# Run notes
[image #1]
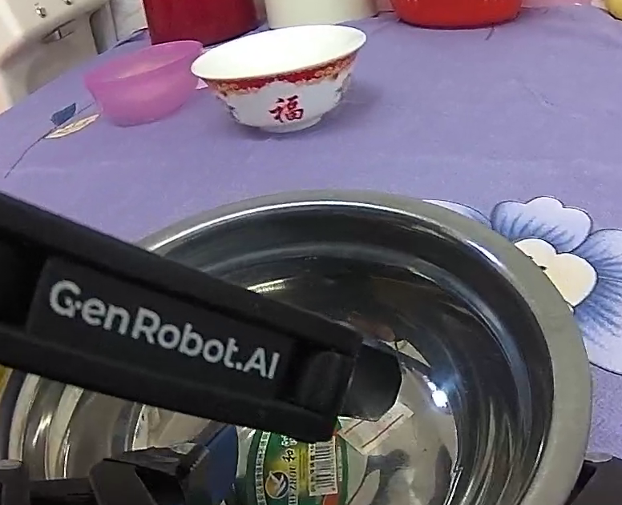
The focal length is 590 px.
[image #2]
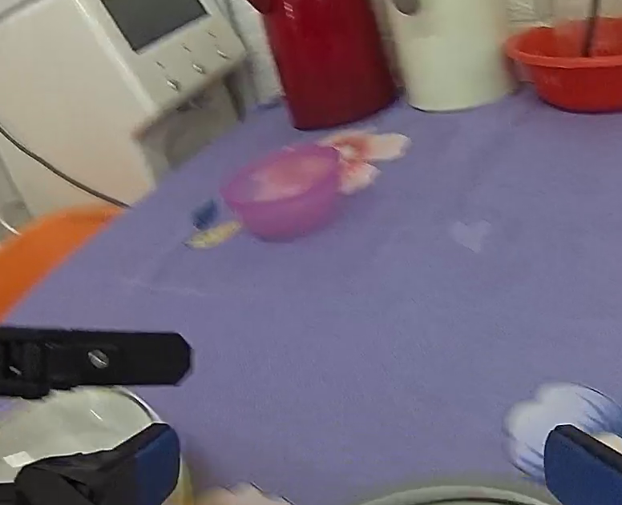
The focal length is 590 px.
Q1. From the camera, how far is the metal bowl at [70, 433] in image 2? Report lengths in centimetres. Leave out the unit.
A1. 30.2

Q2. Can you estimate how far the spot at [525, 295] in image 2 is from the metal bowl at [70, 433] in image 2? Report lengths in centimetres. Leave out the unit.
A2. 27.0

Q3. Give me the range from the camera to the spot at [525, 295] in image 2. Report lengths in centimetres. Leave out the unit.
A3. 32.8

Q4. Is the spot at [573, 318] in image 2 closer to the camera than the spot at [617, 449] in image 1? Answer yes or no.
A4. No

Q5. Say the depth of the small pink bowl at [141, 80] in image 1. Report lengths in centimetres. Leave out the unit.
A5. 41.8

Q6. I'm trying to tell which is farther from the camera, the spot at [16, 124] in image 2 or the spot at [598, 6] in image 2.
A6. spot at [16, 124] in image 2

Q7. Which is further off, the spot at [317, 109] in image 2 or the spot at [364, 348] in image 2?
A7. spot at [317, 109] in image 2

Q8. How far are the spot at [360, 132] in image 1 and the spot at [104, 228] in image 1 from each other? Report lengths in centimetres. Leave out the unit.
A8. 16.2

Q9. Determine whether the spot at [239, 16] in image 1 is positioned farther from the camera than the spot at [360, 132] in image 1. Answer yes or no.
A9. Yes

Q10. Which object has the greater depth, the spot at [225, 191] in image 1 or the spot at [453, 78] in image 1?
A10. spot at [453, 78] in image 1

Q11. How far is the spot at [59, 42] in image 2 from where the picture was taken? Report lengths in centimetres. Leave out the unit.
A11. 72.9

